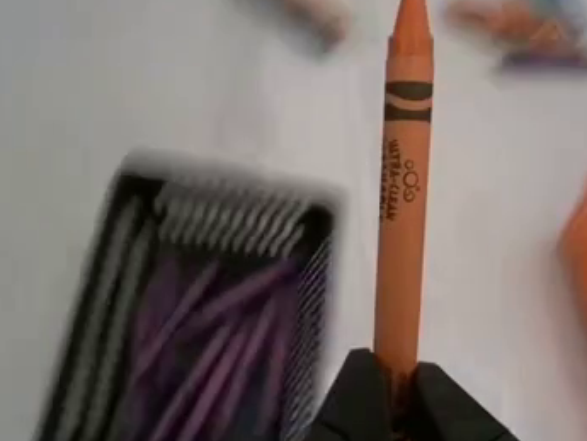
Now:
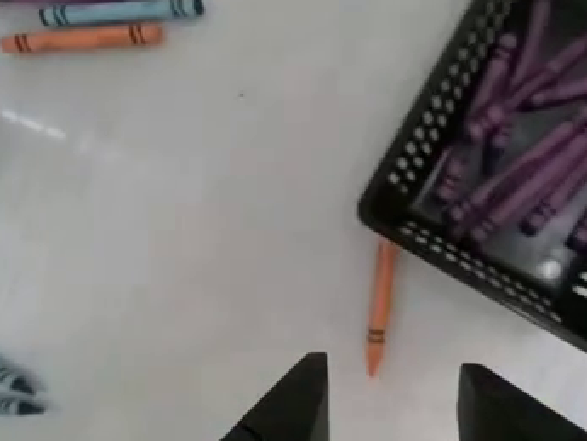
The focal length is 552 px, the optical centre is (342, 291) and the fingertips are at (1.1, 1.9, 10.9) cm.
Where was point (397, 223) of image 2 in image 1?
out of view
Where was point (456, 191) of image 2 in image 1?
[131, 438]
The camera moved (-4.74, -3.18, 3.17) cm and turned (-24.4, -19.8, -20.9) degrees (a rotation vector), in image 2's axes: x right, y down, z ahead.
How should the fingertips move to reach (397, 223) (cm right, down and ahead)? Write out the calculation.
Same point in image 1: out of view, so can't triangulate
Depth ~ 23.4 cm
Right of the camera = (x - centre x) * depth / focal length = (397 - 342) * 23.4 / 552 = 2.3 cm
Down from the camera = (y - centre y) * depth / focal length = (223 - 291) * 23.4 / 552 = -2.9 cm
Offset = (right, down, depth) - fingertips = (2.3, -2.9, 23.4) - (1.1, 1.9, 10.9) = (1.2, -4.8, 12.5) cm
Between the fingers? no
